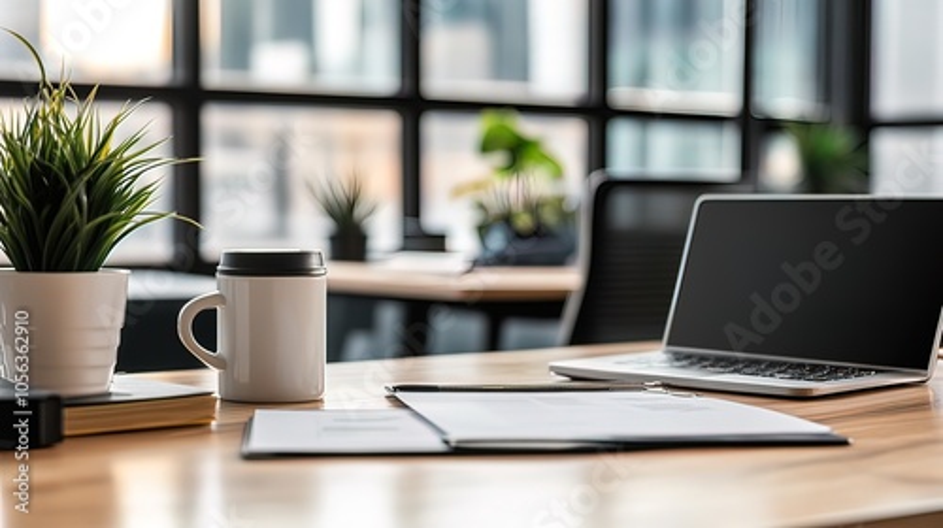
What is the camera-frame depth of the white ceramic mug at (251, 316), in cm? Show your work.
Edge pixels: (251, 249), (251, 402)
Physical size across the view ≈ 12.3 cm
Size in the image = 402 - 249 = 153 px
Focal length ≈ 1370 px
Distance from the camera = focal length * physical size / size in the image = 1370 * 12.3 / 153 = 110.1 cm
